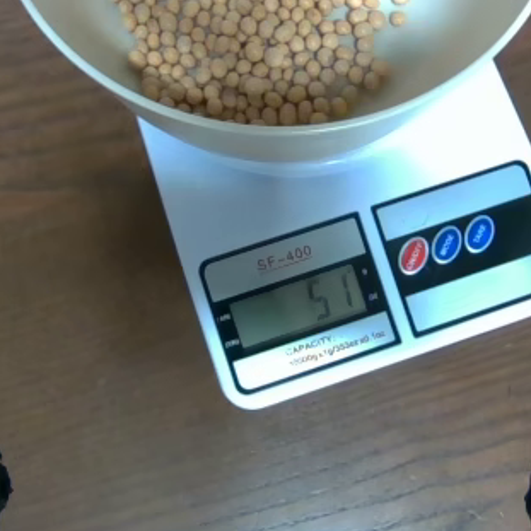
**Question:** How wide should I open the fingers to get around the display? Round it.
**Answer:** 2 centimetres

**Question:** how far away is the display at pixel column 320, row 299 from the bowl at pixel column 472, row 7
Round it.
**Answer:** 12 centimetres

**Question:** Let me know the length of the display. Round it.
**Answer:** 5 centimetres

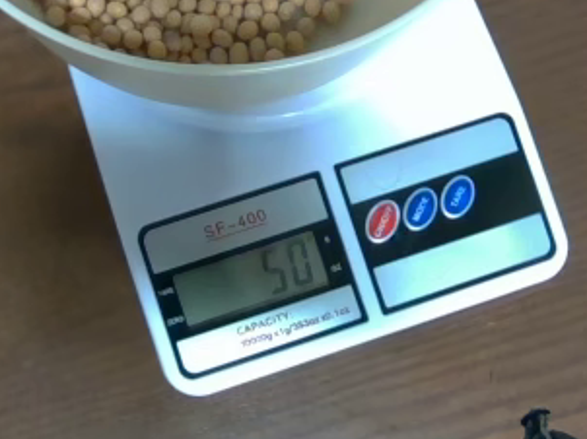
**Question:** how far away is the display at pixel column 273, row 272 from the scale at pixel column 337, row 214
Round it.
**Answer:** 3 centimetres

